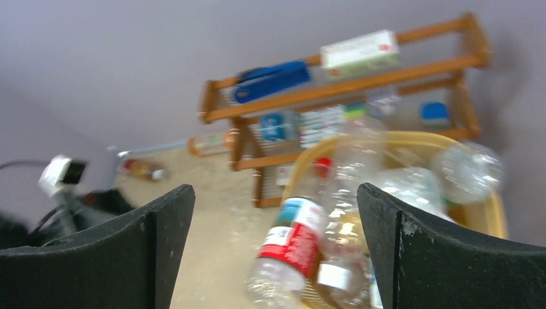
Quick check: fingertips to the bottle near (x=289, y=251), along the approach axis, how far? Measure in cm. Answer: 2.7 cm
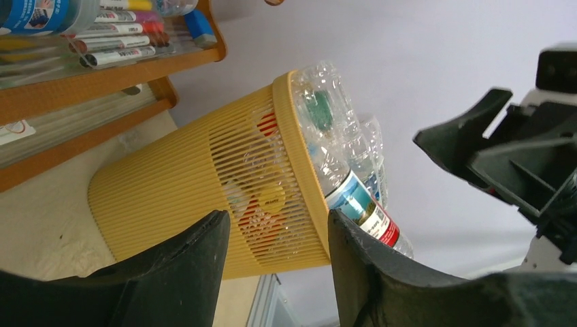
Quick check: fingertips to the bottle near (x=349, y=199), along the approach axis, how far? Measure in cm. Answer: 9.3 cm
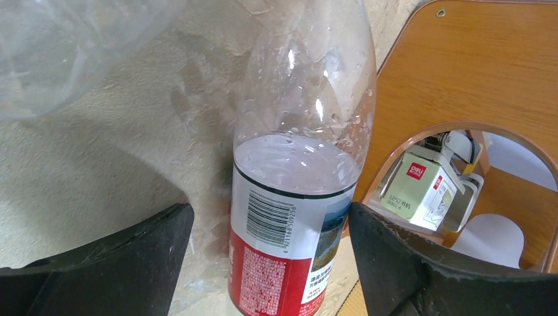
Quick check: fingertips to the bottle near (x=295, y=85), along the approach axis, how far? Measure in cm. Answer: 5.2 cm
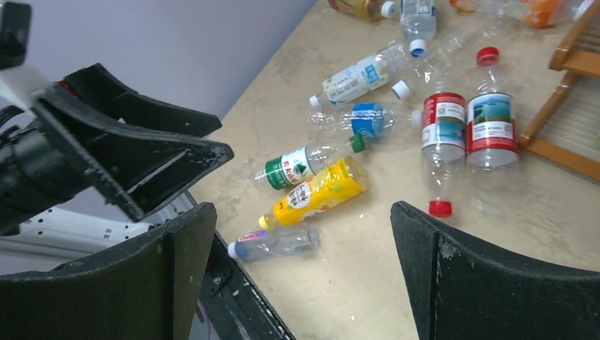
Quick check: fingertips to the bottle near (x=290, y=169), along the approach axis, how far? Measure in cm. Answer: 28.5 cm
